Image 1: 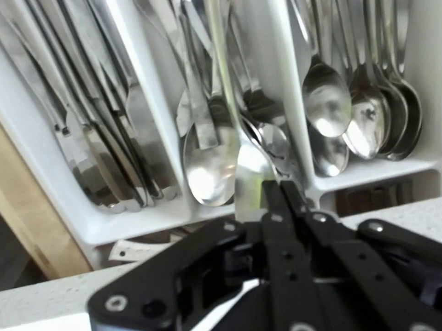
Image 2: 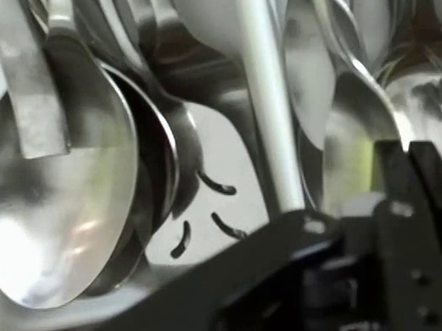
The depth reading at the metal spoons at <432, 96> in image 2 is 0.228m.
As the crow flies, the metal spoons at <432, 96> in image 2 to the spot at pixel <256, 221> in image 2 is 0.083m.
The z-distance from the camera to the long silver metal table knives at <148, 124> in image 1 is 0.313m.
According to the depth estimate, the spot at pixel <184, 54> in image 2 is 0.230m from the camera.
